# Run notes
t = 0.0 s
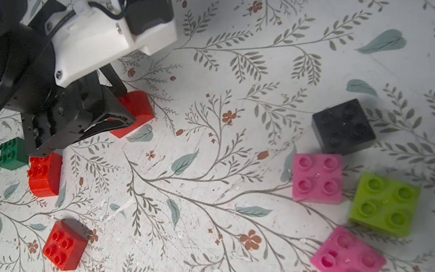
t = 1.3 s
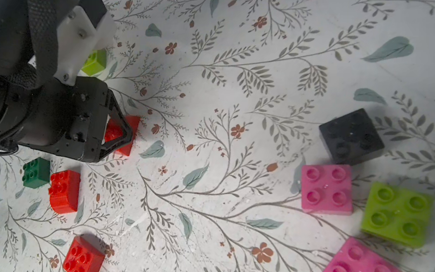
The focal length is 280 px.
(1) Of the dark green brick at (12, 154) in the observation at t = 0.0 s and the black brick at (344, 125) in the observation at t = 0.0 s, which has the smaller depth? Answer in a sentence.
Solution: Checking the dark green brick at (12, 154) in the observation at t = 0.0 s against the black brick at (344, 125) in the observation at t = 0.0 s, the one with less depth is the black brick.
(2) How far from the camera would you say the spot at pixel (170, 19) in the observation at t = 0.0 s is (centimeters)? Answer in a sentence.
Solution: The scene depth at the spot at pixel (170, 19) in the observation at t = 0.0 s is 20.2 cm.
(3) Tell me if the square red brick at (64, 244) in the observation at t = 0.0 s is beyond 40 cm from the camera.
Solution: No
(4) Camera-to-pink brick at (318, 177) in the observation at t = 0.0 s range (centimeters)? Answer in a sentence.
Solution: In camera coordinates, the pink brick at (318, 177) in the observation at t = 0.0 s has a depth of 21.7 cm.
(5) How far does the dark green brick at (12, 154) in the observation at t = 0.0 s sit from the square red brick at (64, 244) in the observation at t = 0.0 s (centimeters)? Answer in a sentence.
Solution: Measured point to point, the square red brick at (64, 244) in the observation at t = 0.0 s and the dark green brick at (12, 154) in the observation at t = 0.0 s are 14.9 cm apart.
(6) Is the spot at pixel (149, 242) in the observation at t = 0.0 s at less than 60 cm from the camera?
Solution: Yes
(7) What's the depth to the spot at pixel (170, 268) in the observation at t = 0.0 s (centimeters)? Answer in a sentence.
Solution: The camera sees the spot at pixel (170, 268) in the observation at t = 0.0 s at a depth of 23.8 cm.
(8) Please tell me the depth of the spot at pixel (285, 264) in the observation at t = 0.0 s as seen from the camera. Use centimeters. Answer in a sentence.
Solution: The spot at pixel (285, 264) in the observation at t = 0.0 s sits 21.9 cm from the camera.
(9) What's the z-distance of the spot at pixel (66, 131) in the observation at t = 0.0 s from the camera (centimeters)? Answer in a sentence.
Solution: The z-distance from the camera to the spot at pixel (66, 131) in the observation at t = 0.0 s is 21.1 cm.
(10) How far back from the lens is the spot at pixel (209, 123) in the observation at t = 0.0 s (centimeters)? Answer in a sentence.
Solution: The spot at pixel (209, 123) in the observation at t = 0.0 s is at a depth of 27.7 cm.
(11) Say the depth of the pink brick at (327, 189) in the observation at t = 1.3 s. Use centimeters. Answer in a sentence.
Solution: The depth of the pink brick at (327, 189) in the observation at t = 1.3 s is 21.7 cm.
